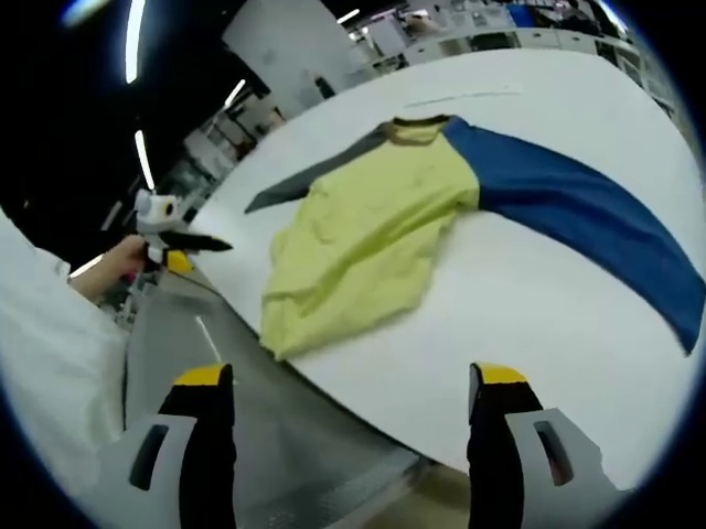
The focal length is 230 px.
Compared with point 523,348, point 420,207 is farther from the lens by 101 millimetres.
The picture puts point 419,279 at a depth of 194 millimetres.
Relative to the camera, point 259,110 sits at a depth of 3404 millimetres.
Point 420,207 lies at a distance from point 361,369 of about 164 millimetres.
Between point 286,319 and point 361,369, the object deeper in the scene is point 286,319.
The distance between the lens and point 365,341 is 202 millimetres.
